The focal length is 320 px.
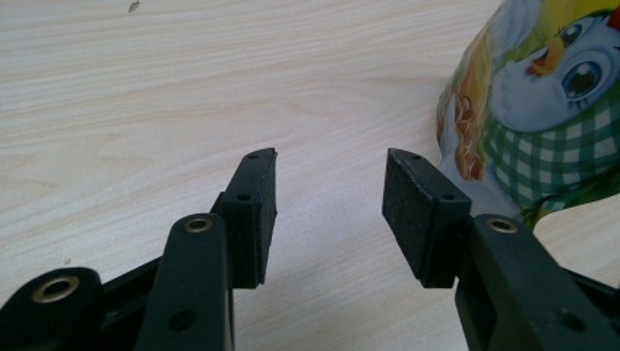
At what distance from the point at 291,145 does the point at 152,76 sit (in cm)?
9.7

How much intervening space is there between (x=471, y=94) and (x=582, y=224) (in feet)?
0.30

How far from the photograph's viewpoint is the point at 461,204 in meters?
0.08

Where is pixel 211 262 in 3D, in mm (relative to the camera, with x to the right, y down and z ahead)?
(-19, 17, 61)

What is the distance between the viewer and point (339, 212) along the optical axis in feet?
0.49

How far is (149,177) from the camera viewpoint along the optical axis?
151mm

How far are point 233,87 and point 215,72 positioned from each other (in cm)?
1.7

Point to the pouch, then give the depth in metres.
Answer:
[538, 103], 0.100 metres

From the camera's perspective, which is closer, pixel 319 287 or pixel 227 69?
pixel 319 287

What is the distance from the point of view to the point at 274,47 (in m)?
0.22

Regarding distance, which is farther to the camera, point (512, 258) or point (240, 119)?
point (240, 119)

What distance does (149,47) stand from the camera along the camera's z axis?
0.668 feet

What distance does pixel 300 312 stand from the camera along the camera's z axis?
0.403 ft

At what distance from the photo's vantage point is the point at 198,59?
202 millimetres

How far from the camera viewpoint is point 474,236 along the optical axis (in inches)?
2.84

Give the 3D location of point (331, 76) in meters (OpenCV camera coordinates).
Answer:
(0.014, -0.064, 0.205)

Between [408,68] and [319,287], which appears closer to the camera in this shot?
[319,287]
